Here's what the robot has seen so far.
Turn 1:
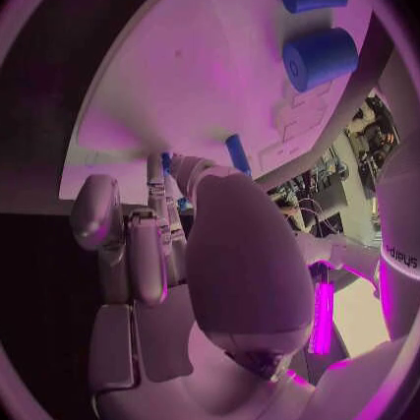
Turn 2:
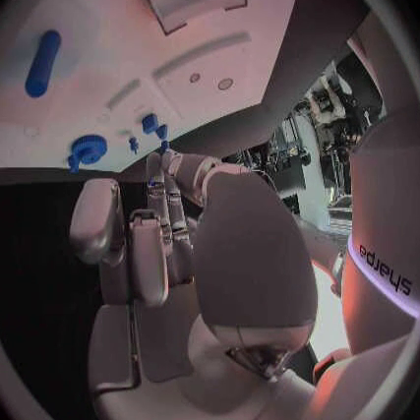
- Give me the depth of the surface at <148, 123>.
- 0.162 m
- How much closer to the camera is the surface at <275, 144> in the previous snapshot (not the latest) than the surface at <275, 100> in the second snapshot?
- 0.049 m
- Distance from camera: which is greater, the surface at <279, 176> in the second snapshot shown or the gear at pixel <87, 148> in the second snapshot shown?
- the surface at <279, 176> in the second snapshot shown
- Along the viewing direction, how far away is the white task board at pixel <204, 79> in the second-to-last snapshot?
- 0.075 m
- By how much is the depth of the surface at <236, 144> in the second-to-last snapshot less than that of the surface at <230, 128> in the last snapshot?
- 0.212 m
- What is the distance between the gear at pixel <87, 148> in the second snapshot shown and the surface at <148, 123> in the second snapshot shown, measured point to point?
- 0.105 m
